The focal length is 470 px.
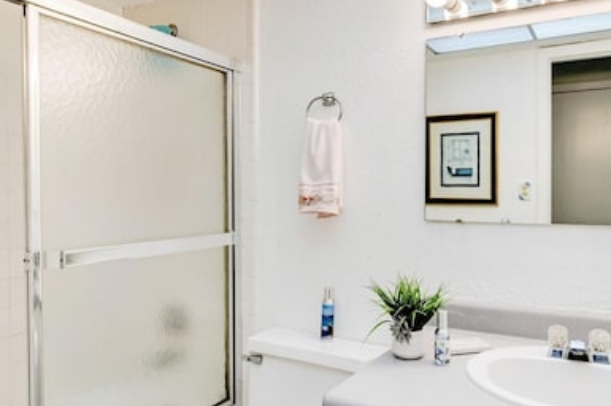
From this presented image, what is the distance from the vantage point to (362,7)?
1672 mm

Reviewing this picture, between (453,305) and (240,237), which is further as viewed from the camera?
(240,237)

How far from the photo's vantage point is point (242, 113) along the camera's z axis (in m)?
2.00

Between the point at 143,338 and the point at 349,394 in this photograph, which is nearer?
the point at 349,394

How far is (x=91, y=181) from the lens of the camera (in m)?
1.58

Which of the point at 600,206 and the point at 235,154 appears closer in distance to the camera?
the point at 600,206

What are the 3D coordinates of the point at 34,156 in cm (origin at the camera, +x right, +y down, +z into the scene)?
(-74, -13, 143)

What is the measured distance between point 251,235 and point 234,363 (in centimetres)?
56

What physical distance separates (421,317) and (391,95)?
801 mm

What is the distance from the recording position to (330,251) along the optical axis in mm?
1757

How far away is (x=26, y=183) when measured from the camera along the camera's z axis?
1.42m

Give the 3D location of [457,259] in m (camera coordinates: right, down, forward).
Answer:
(0.51, 0.19, 1.48)

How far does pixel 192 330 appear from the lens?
6.29ft

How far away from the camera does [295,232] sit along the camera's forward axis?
1.85 metres

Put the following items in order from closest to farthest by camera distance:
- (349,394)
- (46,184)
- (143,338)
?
(349,394) → (46,184) → (143,338)

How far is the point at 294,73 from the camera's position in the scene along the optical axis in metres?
1.85

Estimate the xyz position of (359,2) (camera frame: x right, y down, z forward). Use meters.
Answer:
(0.20, -0.73, 1.68)

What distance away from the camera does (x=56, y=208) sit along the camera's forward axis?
1482mm

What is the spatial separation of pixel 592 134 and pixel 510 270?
47 cm

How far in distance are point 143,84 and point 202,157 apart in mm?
347

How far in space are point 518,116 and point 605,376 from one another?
77cm

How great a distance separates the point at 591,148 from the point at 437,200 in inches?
19.3

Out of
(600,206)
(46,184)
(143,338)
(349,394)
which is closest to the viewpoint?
(349,394)
